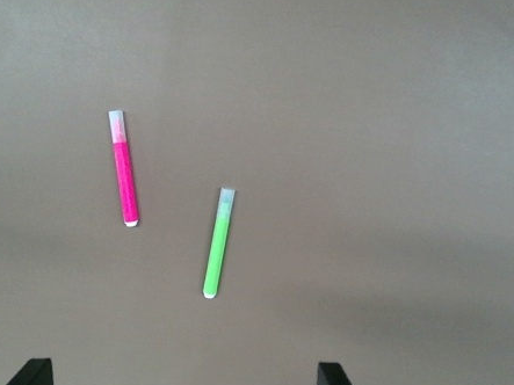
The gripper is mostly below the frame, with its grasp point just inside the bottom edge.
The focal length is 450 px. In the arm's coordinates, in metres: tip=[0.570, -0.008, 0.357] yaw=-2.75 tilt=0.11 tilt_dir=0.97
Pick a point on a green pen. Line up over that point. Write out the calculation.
Green pen: pixel (225, 195)
Spot straight below the gripper: (235, 206)
Gap right in the image ≈ -0.010 m
Gap up in the image ≈ 0.014 m
Image right, in the arm's axes = (cos(yaw), sin(yaw)) = (cos(-2.75), sin(-2.75)) = (-0.924, -0.382)
Image up, in the arm's axes = (-sin(yaw), cos(yaw)) = (0.382, -0.924)
Move = gap right × image right + gap up × image up = -0.010 × (-0.924, -0.382) + 0.014 × (0.382, -0.924) = (0.015, -0.009) m
New position = tip + move = (0.570, -0.008) + (0.015, -0.009) = (0.585, -0.017) m
Length of the move = √(0.015² + (-0.009)²) = 0.017 m
Lined up before moving (within 0.02 m)? 0.017 < 0.02, so yes
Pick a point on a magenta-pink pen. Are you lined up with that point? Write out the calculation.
Magenta-pink pen: pixel (122, 161)
Spot straight below the gripper: (235, 206)
Gap right in the image ≈ -0.127 m
Gap up in the image ≈ 0.054 m
Image right, in the arm's axes = (cos(yaw), sin(yaw)) = (cos(-2.75), sin(-2.75)) = (-0.924, -0.382)
Image up, in the arm's axes = (-sin(yaw), cos(yaw)) = (0.382, -0.924)
Move = gap right × image right + gap up × image up = -0.127 × (-0.924, -0.382) + 0.054 × (0.382, -0.924) = (0.138, -0.001) m
New position = tip + move = (0.570, -0.008) + (0.138, -0.001) = (0.708, -0.009) m
Length of the move = √(0.138² + (-0.001)²) = 0.138 m
Lined up (within 0.02 m)? 0.138 ≥ 0.02, so no
